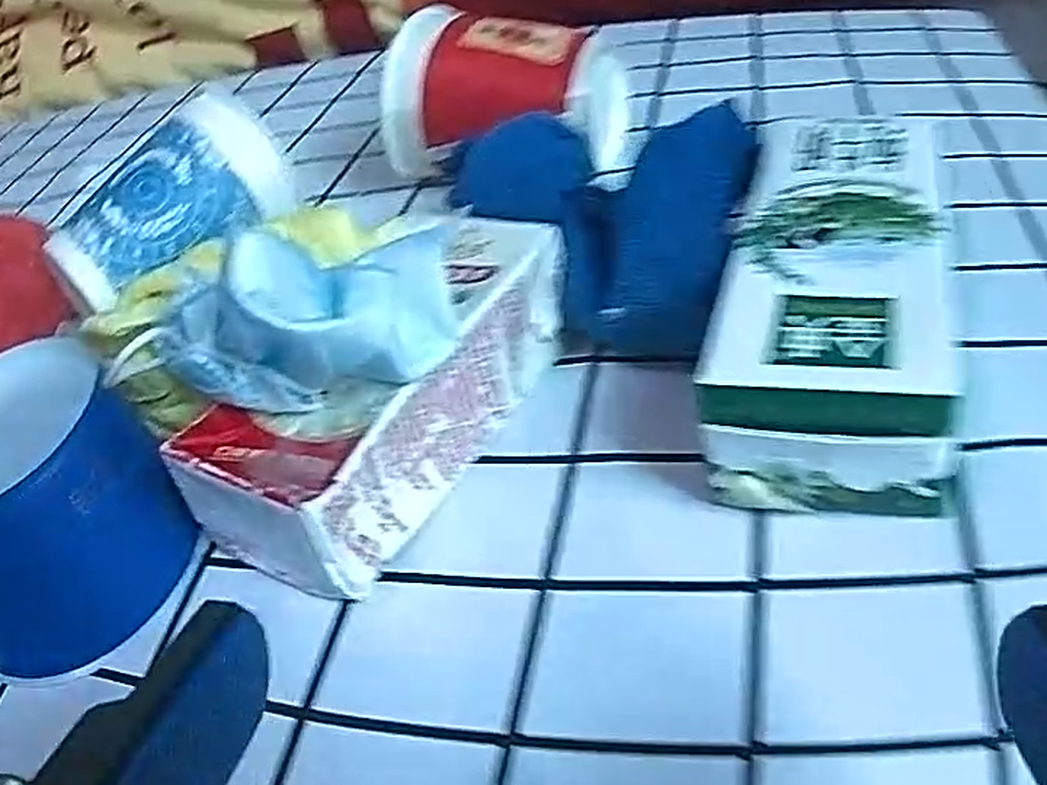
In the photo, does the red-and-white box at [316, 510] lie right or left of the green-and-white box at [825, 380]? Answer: left
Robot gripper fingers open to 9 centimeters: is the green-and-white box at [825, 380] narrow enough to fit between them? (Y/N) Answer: Y
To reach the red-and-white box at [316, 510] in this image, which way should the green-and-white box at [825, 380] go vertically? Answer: down
